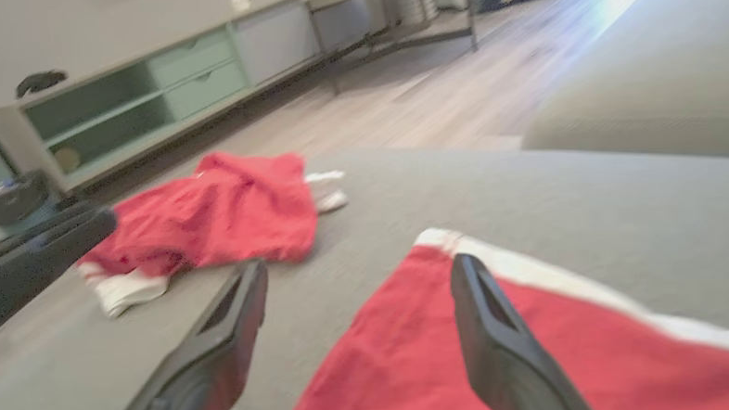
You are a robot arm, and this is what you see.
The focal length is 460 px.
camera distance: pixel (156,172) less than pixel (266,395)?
No.

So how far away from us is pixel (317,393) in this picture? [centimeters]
16.4 centimeters.

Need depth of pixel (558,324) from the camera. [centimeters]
17.0 centimeters.

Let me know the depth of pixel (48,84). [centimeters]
182.3 centimeters.

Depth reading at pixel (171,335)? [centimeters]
33.3 centimeters.

